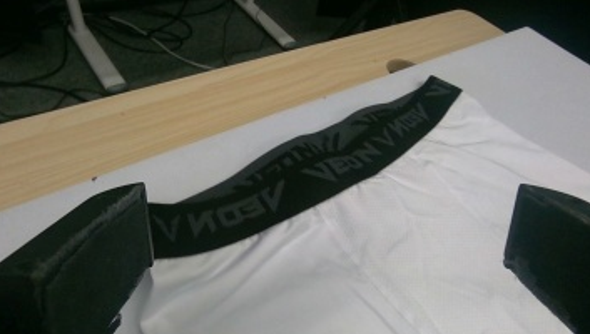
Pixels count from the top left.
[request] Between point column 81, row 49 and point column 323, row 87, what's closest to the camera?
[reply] point column 323, row 87
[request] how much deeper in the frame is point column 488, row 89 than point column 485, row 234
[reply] 14.1 cm
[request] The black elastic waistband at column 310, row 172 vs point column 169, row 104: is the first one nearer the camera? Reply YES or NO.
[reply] YES
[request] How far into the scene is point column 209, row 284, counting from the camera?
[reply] 20.8 cm
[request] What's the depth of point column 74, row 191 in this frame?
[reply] 23.1 cm
